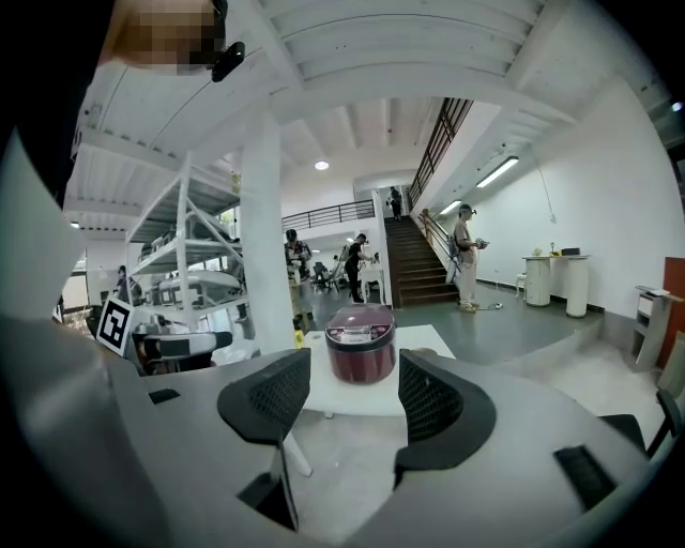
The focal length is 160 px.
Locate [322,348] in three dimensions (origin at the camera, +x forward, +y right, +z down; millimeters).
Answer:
(810, -148, 402)

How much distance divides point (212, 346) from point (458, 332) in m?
2.169

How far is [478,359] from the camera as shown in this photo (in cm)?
110.7

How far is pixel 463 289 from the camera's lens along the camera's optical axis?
2.303m

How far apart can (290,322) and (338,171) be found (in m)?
7.594

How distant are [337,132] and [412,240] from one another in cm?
528.2

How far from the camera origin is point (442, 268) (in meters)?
3.443

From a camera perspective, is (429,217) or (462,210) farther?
(429,217)

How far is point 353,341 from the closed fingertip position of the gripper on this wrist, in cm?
36.2

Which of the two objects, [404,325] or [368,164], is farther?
[368,164]

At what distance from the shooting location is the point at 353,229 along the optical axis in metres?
6.842

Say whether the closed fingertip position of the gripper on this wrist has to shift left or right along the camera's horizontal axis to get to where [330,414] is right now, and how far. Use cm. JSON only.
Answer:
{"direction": "left", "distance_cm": 5.5}

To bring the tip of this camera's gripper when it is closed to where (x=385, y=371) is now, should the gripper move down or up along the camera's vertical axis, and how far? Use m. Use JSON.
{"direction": "down", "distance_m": 0.262}

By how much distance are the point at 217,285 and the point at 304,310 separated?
1.899 metres

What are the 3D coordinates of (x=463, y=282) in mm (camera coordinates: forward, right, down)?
(2285, 1817, 145)

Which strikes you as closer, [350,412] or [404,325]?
[350,412]

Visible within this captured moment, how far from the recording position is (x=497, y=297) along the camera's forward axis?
7.894 ft

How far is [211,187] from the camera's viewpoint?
876mm

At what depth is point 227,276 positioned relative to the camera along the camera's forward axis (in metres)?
1.019

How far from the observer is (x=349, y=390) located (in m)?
0.489

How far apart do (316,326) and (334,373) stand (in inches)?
88.54

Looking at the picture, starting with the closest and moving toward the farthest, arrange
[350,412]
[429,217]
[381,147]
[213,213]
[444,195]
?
[350,412] < [213,213] < [444,195] < [429,217] < [381,147]

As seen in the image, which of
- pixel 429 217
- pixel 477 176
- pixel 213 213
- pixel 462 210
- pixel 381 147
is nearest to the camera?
pixel 213 213

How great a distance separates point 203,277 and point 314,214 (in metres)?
6.988

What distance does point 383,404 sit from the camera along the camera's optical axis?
0.409 m

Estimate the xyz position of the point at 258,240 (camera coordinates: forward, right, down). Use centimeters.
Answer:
(103.9, -64.8, -23.1)

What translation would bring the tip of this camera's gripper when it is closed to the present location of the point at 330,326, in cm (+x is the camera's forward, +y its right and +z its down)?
(42.4, -6.2, 13.0)
